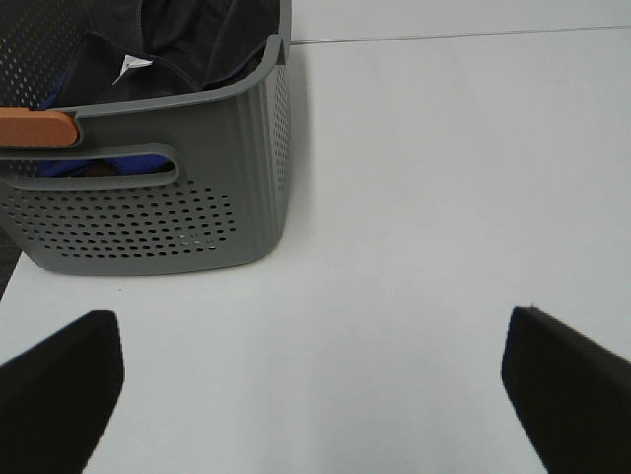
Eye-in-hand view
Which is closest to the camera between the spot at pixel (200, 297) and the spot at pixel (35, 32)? The spot at pixel (200, 297)
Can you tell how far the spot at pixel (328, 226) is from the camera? About 0.476 m
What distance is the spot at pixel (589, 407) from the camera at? About 0.090 m
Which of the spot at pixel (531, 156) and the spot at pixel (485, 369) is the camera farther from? The spot at pixel (531, 156)
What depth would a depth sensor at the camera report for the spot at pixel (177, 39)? About 0.539 m
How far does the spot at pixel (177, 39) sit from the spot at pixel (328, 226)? About 0.269 m
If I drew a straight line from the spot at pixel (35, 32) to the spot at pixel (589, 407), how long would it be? About 0.578 m
